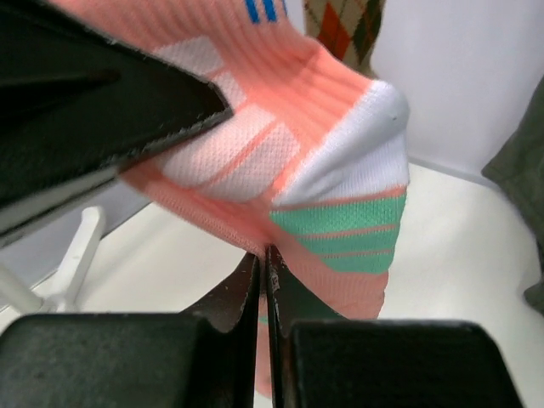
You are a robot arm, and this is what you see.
Find the distance between pixel (348,240) and the camera. (Unit: millimetres) Digits only. Answer: 133
I need the actual distance from pixel (308,48) to pixel (303,125), not the on-screen one. (Unit: millimetres) Digits only. Answer: 27
distance from camera to pixel (342,123) in millimetres? Digits only. Answer: 114
